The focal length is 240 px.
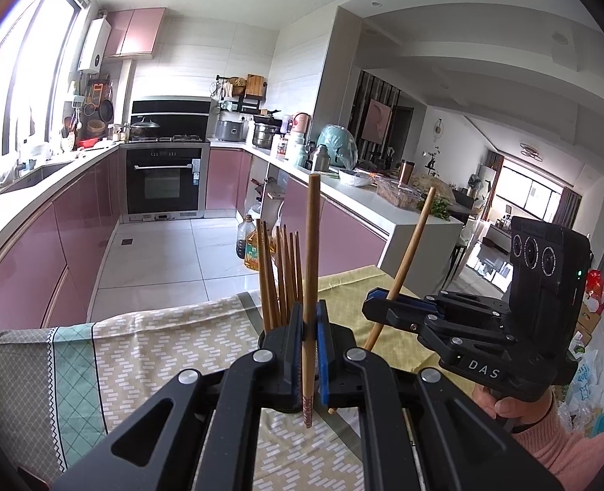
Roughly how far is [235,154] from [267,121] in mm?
498

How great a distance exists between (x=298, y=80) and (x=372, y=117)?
1961 mm

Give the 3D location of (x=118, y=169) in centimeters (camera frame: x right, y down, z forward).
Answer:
(-167.9, -68.7, 165.9)

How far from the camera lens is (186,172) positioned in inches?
80.80

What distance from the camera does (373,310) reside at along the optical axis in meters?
0.164

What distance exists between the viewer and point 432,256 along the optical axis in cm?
101.4

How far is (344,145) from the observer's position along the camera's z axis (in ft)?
5.369

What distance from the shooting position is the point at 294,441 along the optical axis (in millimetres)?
222

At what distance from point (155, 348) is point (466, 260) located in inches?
175.56

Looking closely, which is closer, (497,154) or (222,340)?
(222,340)

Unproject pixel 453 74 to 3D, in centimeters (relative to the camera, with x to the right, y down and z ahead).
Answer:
(192.8, -220.9, 207.1)

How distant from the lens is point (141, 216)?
2.009 m

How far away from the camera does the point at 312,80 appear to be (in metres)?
1.633

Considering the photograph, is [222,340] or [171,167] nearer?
[222,340]

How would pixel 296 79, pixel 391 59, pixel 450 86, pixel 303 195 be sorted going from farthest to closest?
1. pixel 450 86
2. pixel 391 59
3. pixel 296 79
4. pixel 303 195

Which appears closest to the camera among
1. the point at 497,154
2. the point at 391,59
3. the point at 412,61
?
the point at 412,61

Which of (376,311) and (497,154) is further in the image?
(497,154)

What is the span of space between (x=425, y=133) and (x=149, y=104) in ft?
15.031

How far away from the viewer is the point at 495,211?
489.6 cm

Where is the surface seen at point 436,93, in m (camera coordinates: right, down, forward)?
(2.313, -2.642, 3.107)

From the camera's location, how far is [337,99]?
1691 mm

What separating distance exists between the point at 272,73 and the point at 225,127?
35.40 inches

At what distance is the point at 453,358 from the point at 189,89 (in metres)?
2.923
